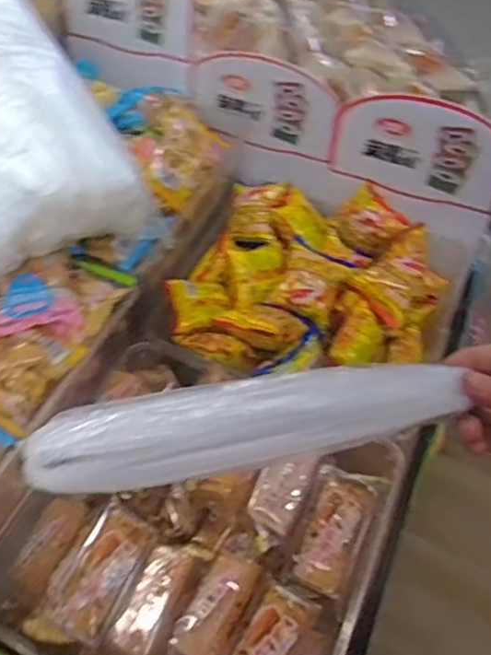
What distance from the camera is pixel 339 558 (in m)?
0.56

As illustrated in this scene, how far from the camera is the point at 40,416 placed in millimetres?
537

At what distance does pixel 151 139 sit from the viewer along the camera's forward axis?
737mm

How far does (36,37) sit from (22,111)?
113mm

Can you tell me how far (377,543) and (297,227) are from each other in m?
0.37

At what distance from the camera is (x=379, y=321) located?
759mm

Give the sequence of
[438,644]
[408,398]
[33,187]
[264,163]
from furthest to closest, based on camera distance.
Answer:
[438,644] > [264,163] > [33,187] > [408,398]

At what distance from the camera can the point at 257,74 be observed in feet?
2.47

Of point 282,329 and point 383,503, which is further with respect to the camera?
point 282,329

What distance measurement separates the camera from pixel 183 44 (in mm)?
789

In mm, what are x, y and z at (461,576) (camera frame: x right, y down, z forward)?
(466, 532, 1490)

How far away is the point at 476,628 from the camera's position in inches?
57.37

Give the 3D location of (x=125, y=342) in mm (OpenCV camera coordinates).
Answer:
(-133, 15, 690)

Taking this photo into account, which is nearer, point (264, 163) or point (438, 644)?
point (264, 163)

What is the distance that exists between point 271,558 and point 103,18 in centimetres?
69.6

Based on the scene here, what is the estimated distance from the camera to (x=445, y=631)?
4.743 feet

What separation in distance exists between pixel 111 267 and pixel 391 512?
357mm

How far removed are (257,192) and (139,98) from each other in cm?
19.4

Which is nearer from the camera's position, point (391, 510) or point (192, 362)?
point (391, 510)

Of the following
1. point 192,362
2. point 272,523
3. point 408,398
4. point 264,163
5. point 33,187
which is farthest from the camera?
point 264,163

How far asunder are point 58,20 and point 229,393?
709mm

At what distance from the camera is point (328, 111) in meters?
0.76

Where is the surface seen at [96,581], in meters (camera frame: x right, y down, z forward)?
(-0.122, 0.204, 0.529)
